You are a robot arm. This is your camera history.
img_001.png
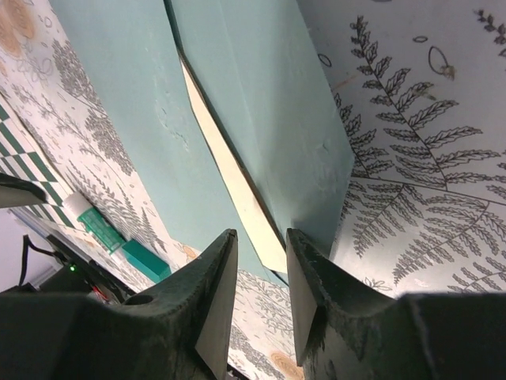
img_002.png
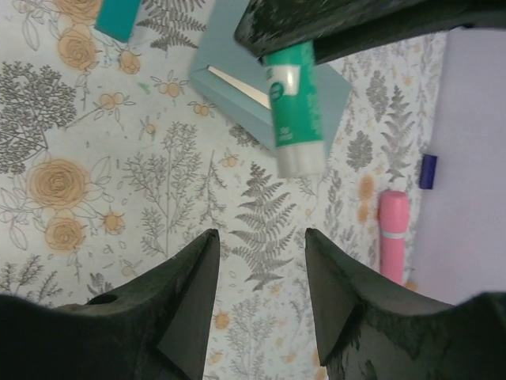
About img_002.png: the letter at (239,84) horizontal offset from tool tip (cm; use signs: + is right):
-2.5
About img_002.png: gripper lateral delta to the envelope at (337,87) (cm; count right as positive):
9.8
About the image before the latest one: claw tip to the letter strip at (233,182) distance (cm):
3.3
